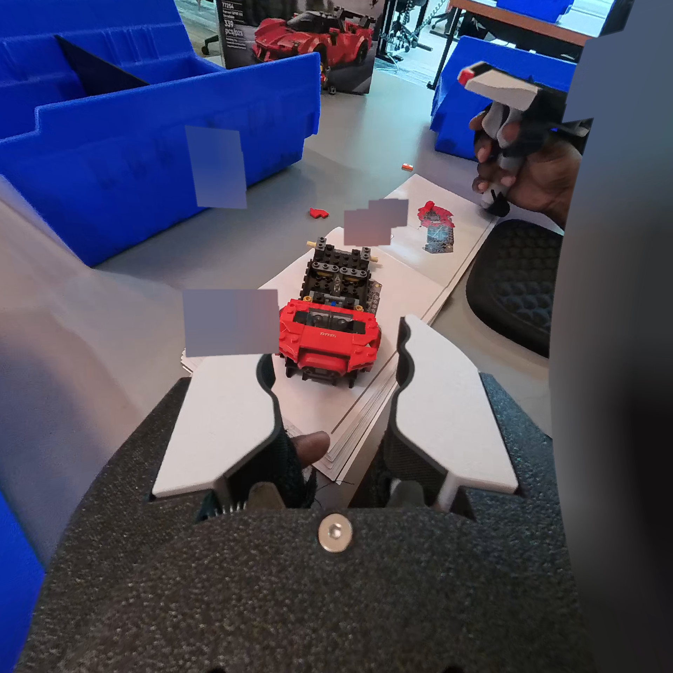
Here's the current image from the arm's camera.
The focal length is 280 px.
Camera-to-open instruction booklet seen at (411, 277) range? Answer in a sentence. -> Looking through the camera, the open instruction booklet seen at (411, 277) is about 268 millimetres away.
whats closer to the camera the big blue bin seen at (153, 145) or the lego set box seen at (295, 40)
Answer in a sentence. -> From the camera's viewpoint, the closer of the big blue bin seen at (153, 145) and the lego set box seen at (295, 40) is the big blue bin.
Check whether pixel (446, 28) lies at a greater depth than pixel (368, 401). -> yes
